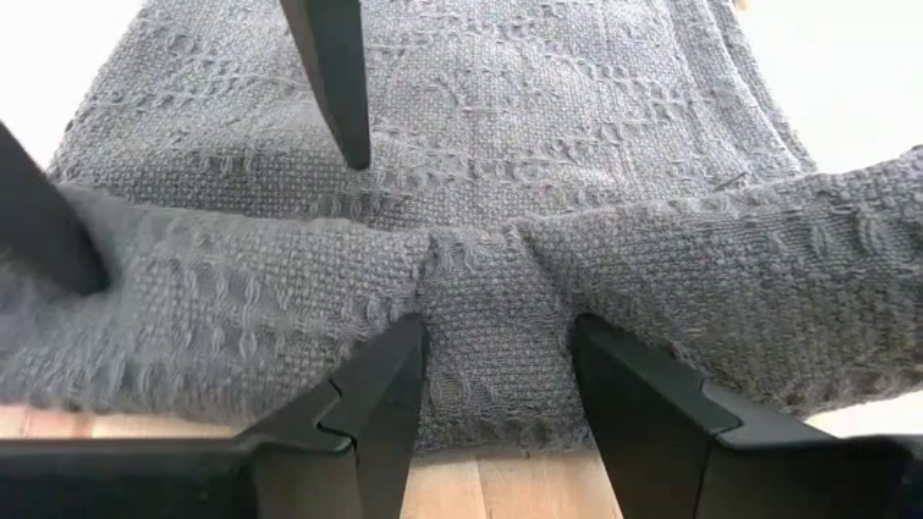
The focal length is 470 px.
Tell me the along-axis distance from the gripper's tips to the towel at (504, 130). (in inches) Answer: Still 2.3 inches.
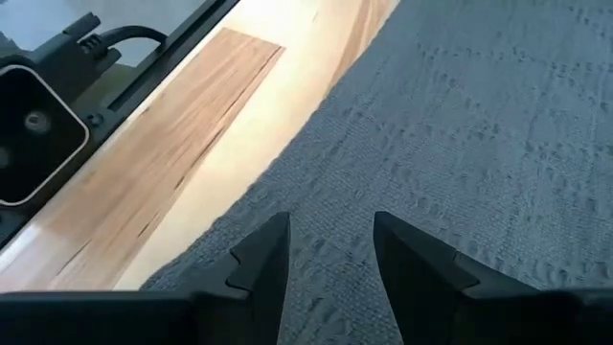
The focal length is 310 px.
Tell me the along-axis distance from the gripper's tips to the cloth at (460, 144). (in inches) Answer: Still 2.5 inches.
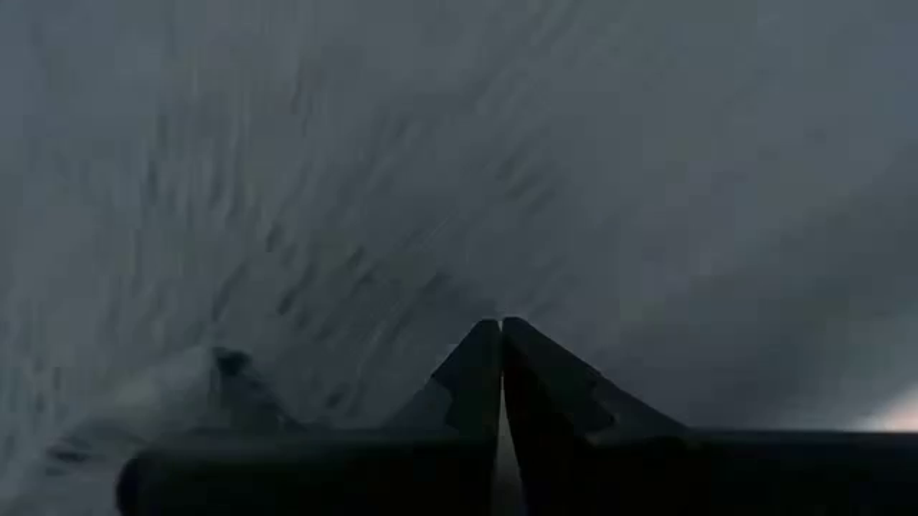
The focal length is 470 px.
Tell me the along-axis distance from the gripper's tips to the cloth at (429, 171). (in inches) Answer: Still 0.6 inches.
